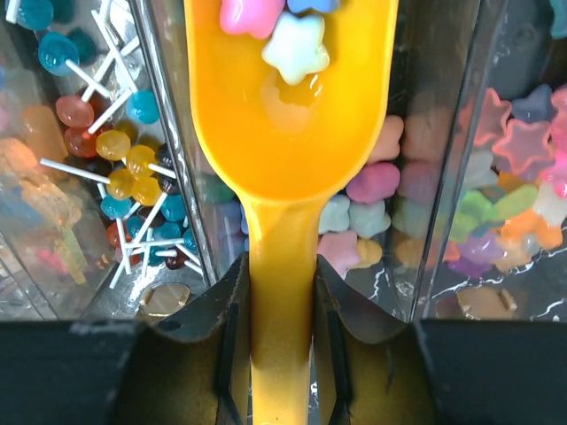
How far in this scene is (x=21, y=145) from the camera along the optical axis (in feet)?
0.500

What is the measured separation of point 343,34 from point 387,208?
0.093m

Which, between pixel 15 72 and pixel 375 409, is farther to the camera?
pixel 15 72

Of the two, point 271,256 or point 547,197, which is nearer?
point 271,256

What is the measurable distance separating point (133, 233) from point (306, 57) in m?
0.127

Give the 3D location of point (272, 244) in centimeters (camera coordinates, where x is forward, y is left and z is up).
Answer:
(10.4, 0.4, -0.8)

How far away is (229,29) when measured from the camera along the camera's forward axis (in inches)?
3.74

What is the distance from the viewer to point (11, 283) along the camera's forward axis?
0.643ft

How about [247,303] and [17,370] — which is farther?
[247,303]

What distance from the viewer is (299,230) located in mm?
103

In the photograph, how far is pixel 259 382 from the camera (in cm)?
11.5

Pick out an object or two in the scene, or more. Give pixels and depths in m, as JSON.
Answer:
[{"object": "pink candy", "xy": [250, 14], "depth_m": 0.094}, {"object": "yellow scoop", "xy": [292, 133], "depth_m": 0.104}]

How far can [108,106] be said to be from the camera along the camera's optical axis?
14.8cm

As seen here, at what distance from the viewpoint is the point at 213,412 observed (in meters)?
0.067

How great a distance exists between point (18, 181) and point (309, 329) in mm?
153

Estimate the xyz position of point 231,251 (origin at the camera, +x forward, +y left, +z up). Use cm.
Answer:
(17.4, 2.8, -1.8)

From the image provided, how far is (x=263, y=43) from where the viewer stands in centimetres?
10.0

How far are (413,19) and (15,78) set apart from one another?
0.508ft
